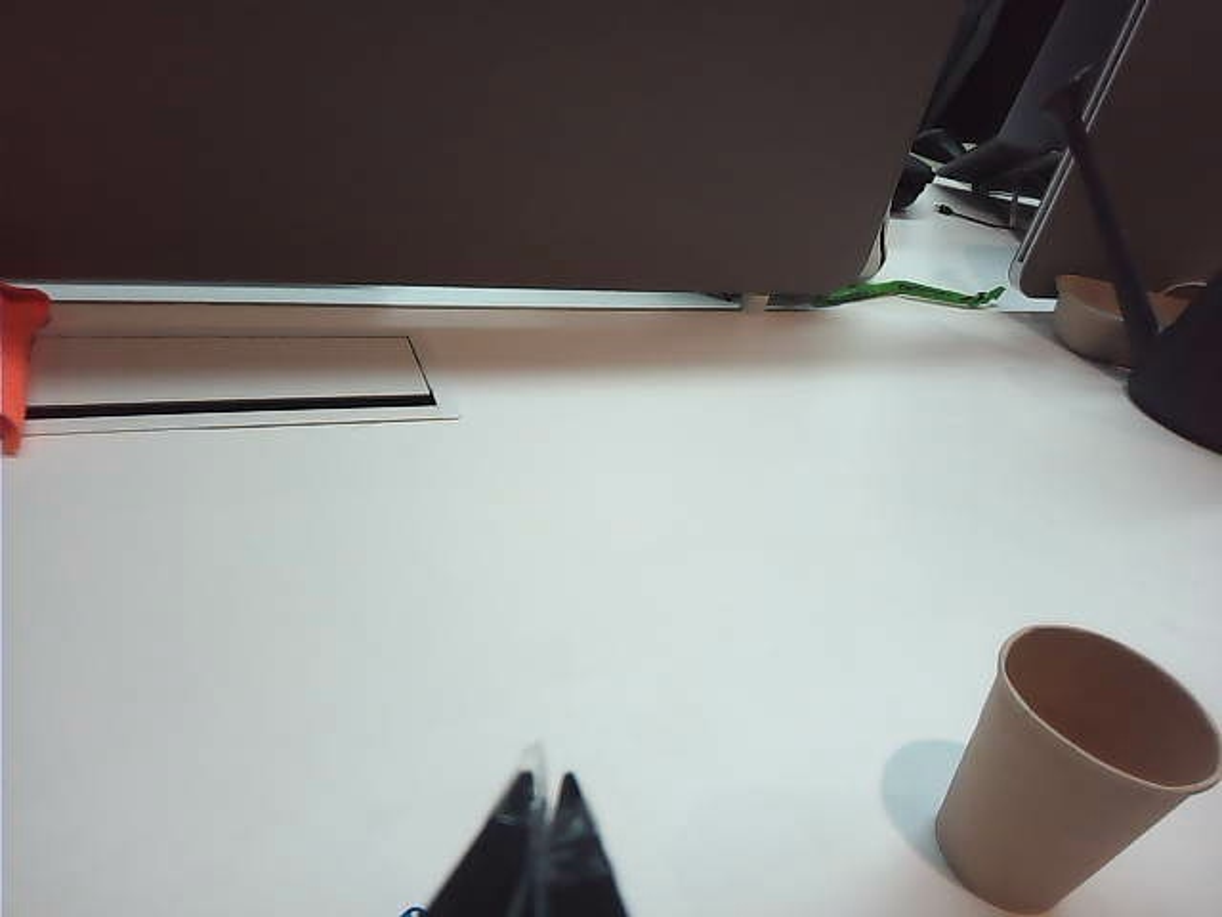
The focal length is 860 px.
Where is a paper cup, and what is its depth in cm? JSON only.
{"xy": [1081, 795], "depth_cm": 29.0}
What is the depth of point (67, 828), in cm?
29.0
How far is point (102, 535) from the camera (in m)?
0.402
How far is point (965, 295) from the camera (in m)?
0.938
